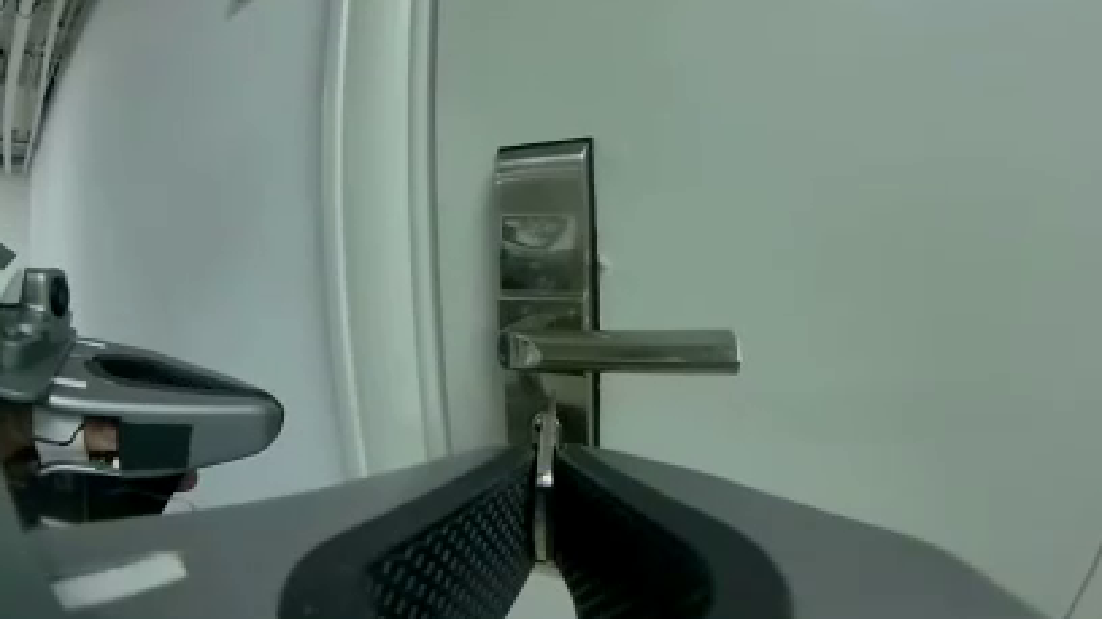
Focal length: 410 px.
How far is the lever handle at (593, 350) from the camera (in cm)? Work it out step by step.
True size ≈ 12.4 cm
Opposite edges: (500, 349), (738, 352)
Apparent size = √((738 − 500)² + (352 − 349)²) = 238 px
Distance = focal length × true size / apparent size = 410 × 12.4 / 238 = 21.4 cm
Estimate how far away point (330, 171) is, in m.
0.32
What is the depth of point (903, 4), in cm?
17.7
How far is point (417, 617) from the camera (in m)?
0.06
